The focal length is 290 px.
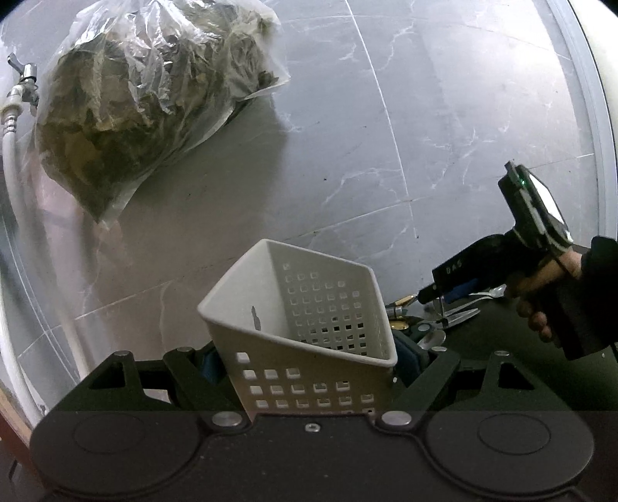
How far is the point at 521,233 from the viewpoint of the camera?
192 mm

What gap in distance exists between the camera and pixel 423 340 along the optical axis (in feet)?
1.006

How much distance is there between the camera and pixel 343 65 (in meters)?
0.317

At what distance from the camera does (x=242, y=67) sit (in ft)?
0.682

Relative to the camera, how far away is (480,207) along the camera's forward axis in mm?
421

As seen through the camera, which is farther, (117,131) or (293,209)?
(293,209)

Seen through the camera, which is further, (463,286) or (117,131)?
(463,286)

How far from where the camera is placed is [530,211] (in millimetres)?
180

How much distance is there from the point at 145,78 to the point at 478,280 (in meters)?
0.331

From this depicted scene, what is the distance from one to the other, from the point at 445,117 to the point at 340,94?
173mm

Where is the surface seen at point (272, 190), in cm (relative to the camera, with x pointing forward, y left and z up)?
(34.2, 5.0, 9.3)

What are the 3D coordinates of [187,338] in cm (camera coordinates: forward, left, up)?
(36.1, 17.3, -9.8)

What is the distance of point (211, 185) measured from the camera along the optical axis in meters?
0.322

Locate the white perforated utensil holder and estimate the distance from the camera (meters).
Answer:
(305,328), 0.219 meters

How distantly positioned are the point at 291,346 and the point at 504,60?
0.634 m

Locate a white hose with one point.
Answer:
(16, 185)

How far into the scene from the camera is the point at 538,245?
181 millimetres

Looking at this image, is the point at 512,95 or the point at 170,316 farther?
the point at 512,95

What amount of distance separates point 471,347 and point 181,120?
353 millimetres
